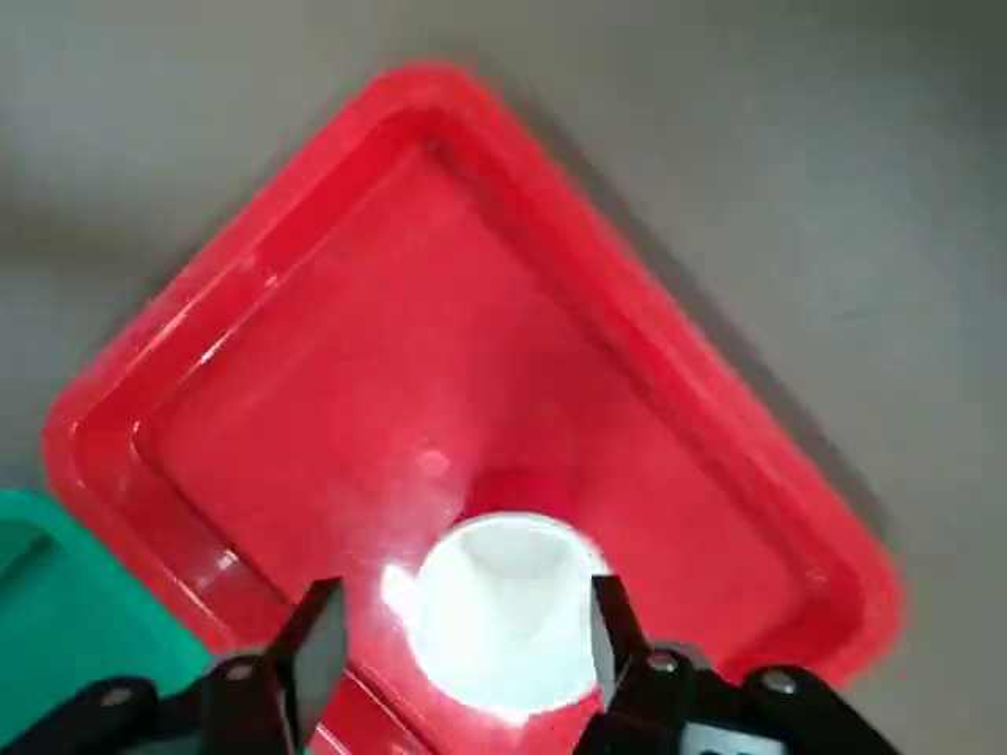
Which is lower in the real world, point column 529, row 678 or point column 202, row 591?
point column 202, row 591
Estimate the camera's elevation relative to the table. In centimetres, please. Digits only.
29.0
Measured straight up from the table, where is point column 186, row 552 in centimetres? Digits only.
2.8
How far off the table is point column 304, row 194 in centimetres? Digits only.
3.9
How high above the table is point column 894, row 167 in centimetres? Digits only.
0.0
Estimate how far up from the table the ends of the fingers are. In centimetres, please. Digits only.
14.5
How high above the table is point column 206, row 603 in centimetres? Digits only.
4.3
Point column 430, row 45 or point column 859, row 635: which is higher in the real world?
point column 859, row 635
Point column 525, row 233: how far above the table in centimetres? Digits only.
1.5
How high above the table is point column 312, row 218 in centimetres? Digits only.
2.6
